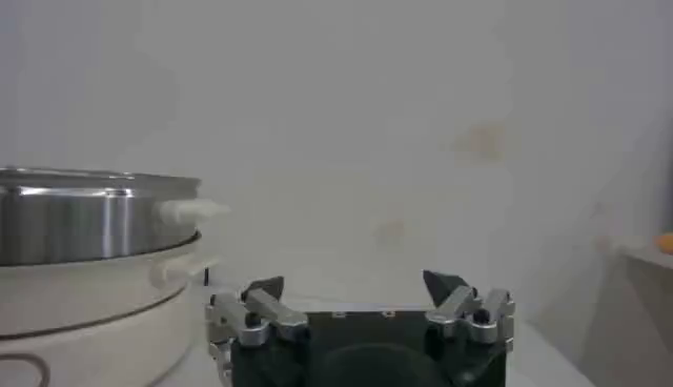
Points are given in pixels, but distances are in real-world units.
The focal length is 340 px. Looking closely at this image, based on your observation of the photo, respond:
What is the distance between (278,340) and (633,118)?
691 mm

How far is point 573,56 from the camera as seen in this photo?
565 mm

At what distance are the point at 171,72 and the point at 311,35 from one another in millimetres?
287

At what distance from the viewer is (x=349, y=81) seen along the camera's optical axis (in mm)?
621

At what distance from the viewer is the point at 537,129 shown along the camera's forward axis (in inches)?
22.81

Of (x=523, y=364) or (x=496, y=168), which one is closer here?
(x=523, y=364)

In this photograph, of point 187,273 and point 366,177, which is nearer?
point 187,273

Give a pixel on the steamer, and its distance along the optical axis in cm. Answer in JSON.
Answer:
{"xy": [83, 227], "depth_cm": 29.1}

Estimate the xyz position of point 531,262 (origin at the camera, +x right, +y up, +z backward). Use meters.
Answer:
(0.336, -0.111, -0.593)

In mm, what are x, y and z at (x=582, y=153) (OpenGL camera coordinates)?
(410, 77, -571)

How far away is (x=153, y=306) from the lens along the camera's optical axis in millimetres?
351

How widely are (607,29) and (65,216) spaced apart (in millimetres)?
779

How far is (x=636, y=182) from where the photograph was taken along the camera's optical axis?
22.09 inches

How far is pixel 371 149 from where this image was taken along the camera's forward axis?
62.3cm

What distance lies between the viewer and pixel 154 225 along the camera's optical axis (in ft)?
1.11

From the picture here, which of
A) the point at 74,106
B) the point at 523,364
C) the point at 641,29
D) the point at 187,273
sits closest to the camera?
the point at 187,273

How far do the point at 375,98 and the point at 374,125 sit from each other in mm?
49

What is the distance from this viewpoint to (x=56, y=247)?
0.28 meters
